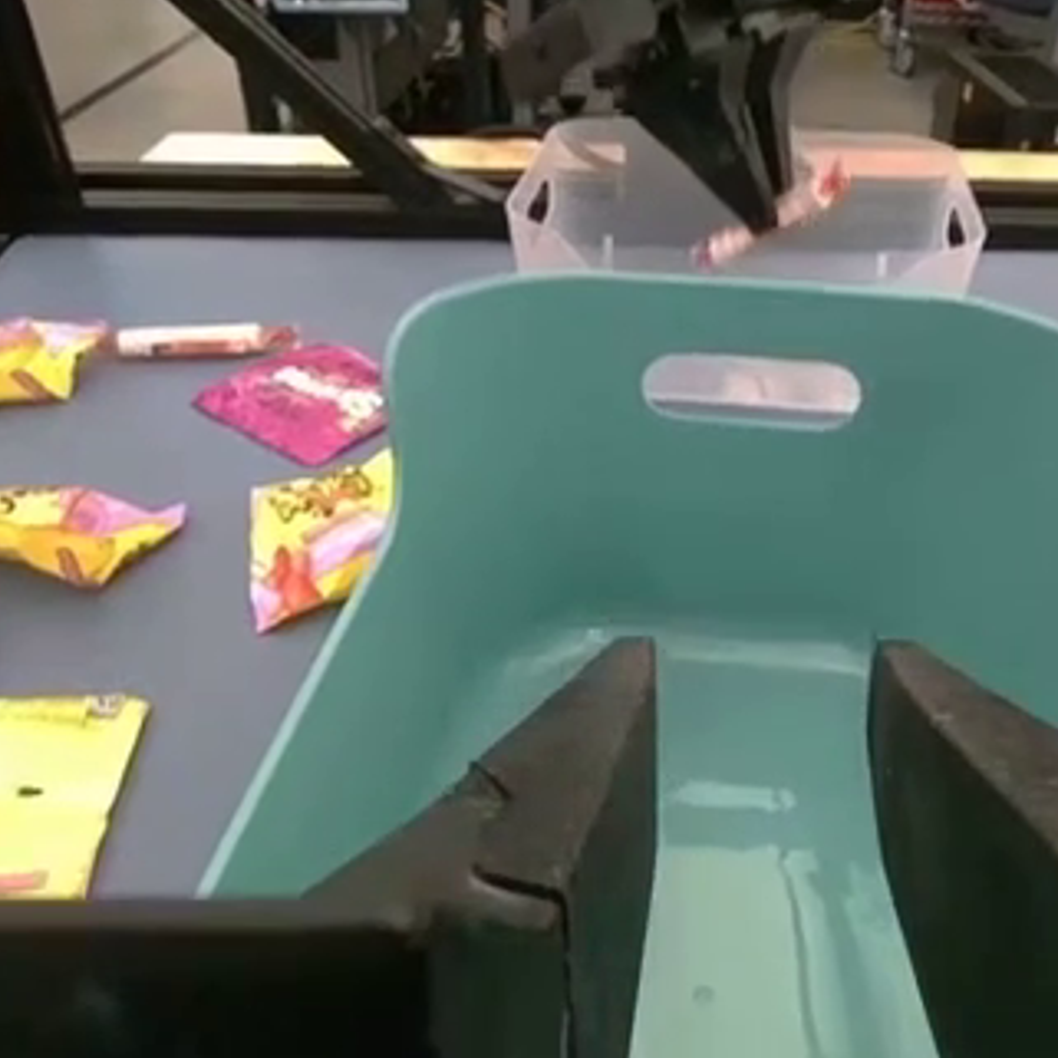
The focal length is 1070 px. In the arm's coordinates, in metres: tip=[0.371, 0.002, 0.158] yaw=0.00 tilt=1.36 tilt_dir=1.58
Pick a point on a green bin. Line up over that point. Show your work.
Green bin: at (749, 591)
Where the gripper would land: below the picture
Gap right in the picture: about 0.010 m
Gap up in the picture: about 0.179 m
Picture right, in the arm's axes = (cos(yaw), sin(yaw)) = (cos(0.00), sin(0.00)) = (1.000, 0.000)
Picture up, in the arm's axes = (-sin(yaw), cos(yaw)) = (0.000, 1.000)
Move = gap right * picture right + gap up * picture up = 0.010 * (1.000, 0.000) + 0.179 * (0.000, 1.000) = (0.010, 0.179) m
Target = tip + move = (0.371, 0.002) + (0.010, 0.179) = (0.381, 0.181) m
Distance to move = sqrt(0.010^2 + 0.179^2) = 0.179 m
Lined up before moving (within 0.02 m)? 0.179 >= 0.02, so no
